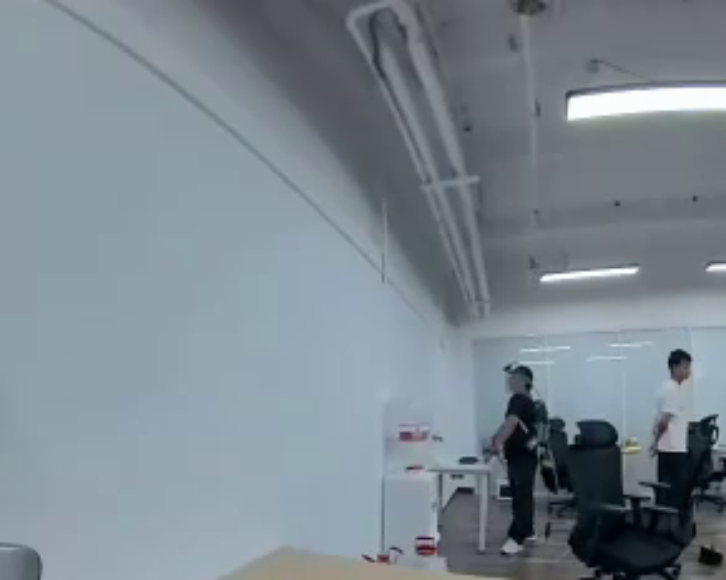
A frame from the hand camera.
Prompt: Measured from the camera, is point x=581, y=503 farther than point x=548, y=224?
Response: nope

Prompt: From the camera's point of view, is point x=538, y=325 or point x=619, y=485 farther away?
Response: point x=538, y=325

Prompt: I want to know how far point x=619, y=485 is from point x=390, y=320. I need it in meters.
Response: 1.73

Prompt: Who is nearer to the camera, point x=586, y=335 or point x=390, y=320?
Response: point x=390, y=320

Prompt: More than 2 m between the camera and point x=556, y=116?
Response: yep

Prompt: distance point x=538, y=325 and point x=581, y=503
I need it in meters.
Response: 3.41

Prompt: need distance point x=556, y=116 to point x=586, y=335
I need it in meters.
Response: 2.86

